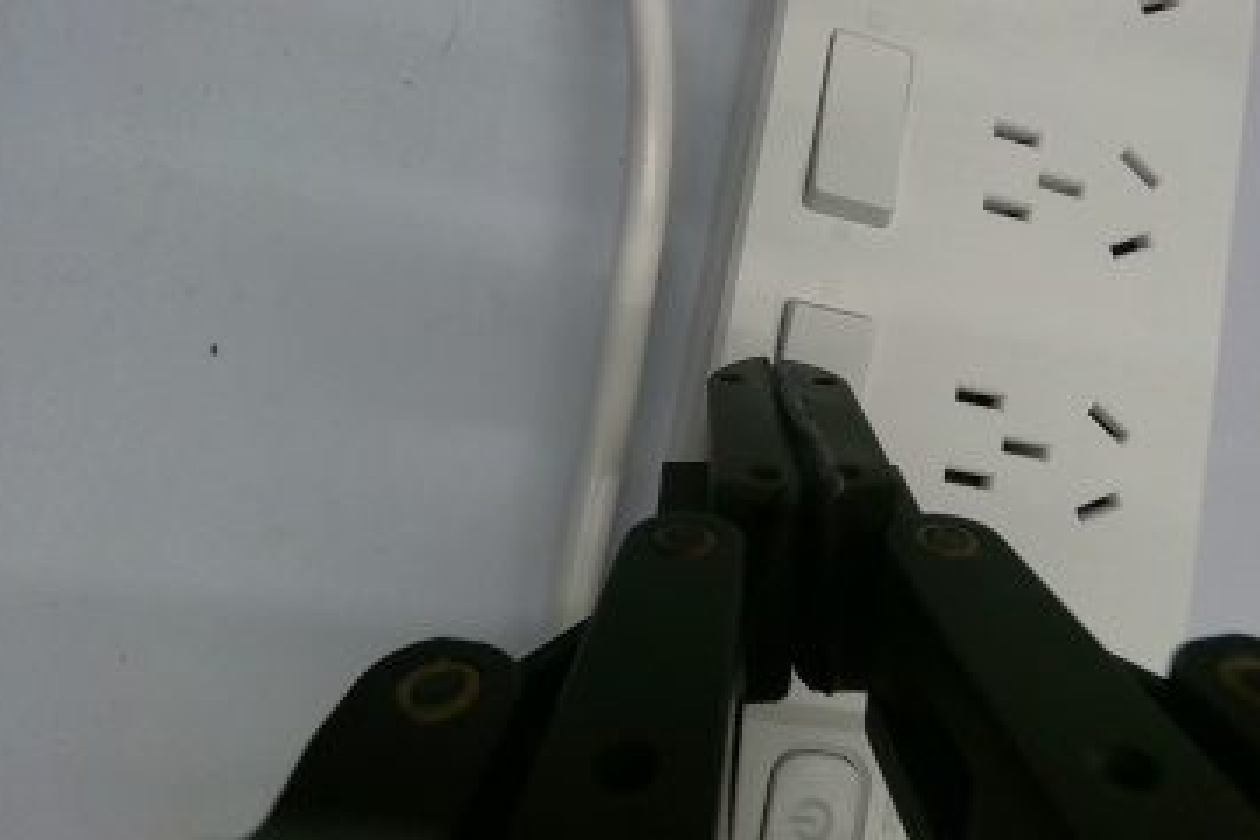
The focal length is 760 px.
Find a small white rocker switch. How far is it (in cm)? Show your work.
Location: (824, 344)
Opposite edges: (778, 331), (870, 354)
Size in the image = √((870 - 778)² + (354 - 331)²) = 95 px
Actual size ≈ 1.4 cm
Depth = focal length × actual size / size in the image = 760 × 1.4 / 95 = 11.2 cm
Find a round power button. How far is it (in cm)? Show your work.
Location: (799, 806)
Opposite edges: (768, 794), (866, 794)
Size in the image = 866 - 768 = 98 px
Actual size ≈ 1.4 cm
Depth = focal length × actual size / size in the image = 760 × 1.4 / 98 = 10.9 cm
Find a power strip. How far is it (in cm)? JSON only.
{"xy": [1006, 316], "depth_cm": 11.9}
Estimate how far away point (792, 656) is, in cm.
8.3
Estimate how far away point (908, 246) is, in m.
0.12
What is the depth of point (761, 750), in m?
0.10
